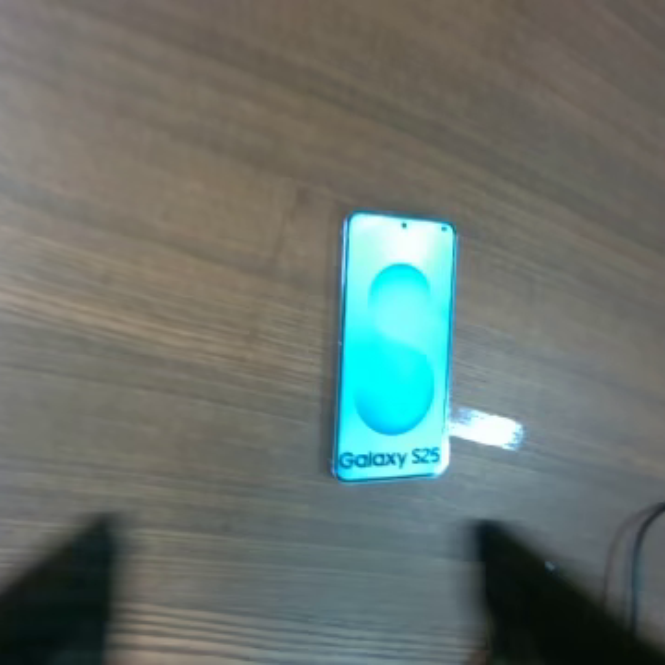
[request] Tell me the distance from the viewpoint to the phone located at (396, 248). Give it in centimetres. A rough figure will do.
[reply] about 33cm
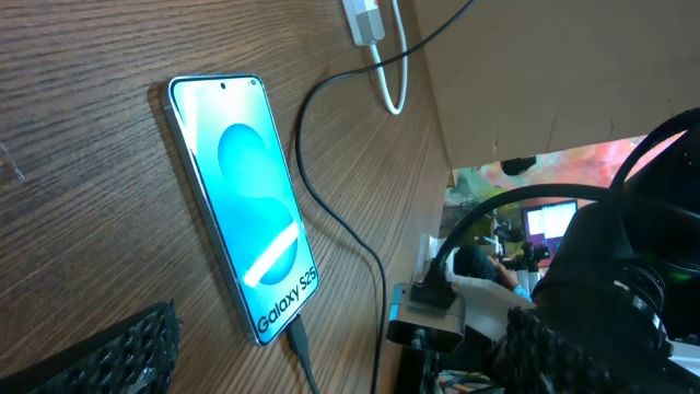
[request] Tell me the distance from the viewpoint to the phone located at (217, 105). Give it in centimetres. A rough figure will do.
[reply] about 18cm
